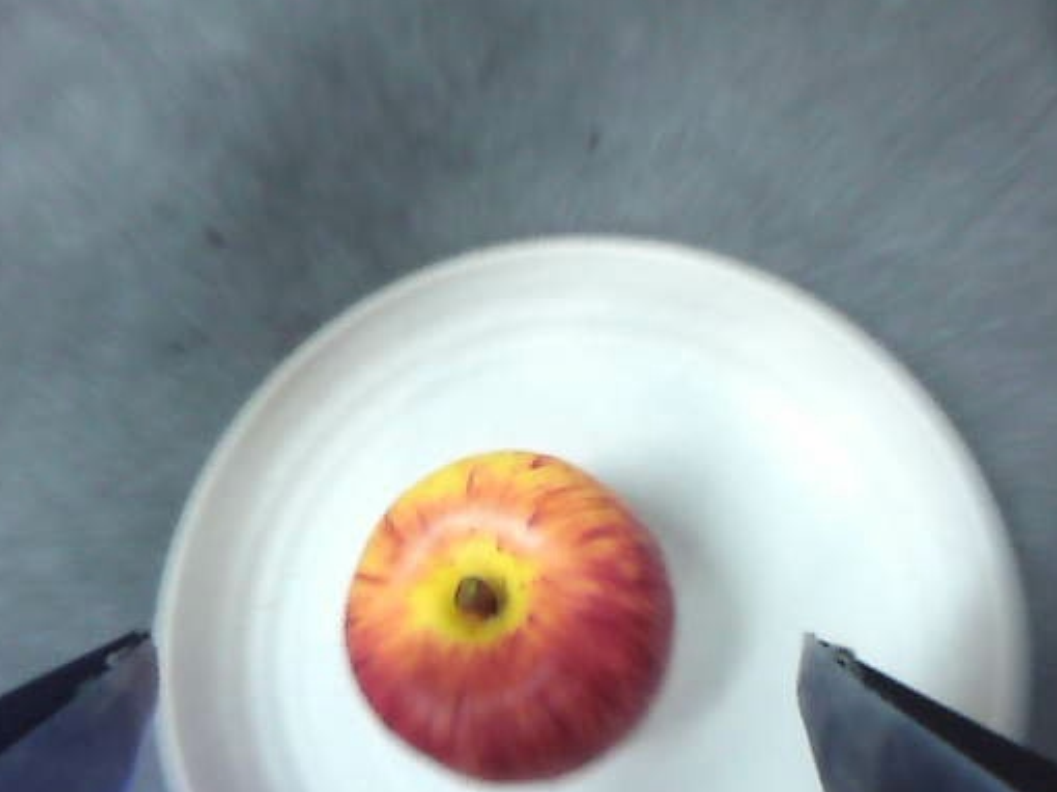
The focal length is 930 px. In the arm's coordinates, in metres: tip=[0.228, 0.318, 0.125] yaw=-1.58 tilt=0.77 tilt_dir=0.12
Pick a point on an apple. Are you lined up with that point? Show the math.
Apple: pixel (508, 608)
Where the gripper would land if it went straight down: (546, 751)
Error right in the image ≈ -0.002 m
Error up in the image ≈ 0.018 m
Image right, in the arm's axes = (cos(yaw), sin(yaw)) = (cos(-1.58), sin(-1.58)) = (-0.009, -1.000)
Image up, in the arm's axes = (-sin(yaw), cos(yaw)) = (1.000, -0.009)
Move = error right * image right + error up * image up = -0.002 * (-0.009, -1.000) + 0.018 * (1.000, -0.009) = (0.018, 0.002) m
Goal = tip + move = (0.228, 0.318) + (0.018, 0.002) = (0.246, 0.320) m
Distance to move = sqrt(0.018^2 + 0.002^2) = 0.018 m
Lined up (within 0.02 m)? 0.018 < 0.02, so yes
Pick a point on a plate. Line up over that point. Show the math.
Plate: pixel (815, 461)
Where the gripper would land if it went straight down: (546, 751)
Error right in the image ≈ 0.071 m
Error up in the image ≈ 0.071 m
Image right, in the arm's axes = (cos(yaw), sin(yaw)) = (cos(-1.58), sin(-1.58)) = (-0.009, -1.000)
Image up, in the arm's axes = (-sin(yaw), cos(yaw)) = (1.000, -0.009)
Move = error right * image right + error up * image up = 0.071 * (-0.009, -1.000) + 0.071 * (1.000, -0.009) = (0.070, -0.072) m
Goal = tip + move = (0.228, 0.318) + (0.070, -0.072) = (0.298, 0.246) m
Distance to move = sqrt(0.070^2 + (-0.072)^2) = 0.100 m
Lined up to begin with (within 0.02 m)? 0.100 >= 0.02, so no
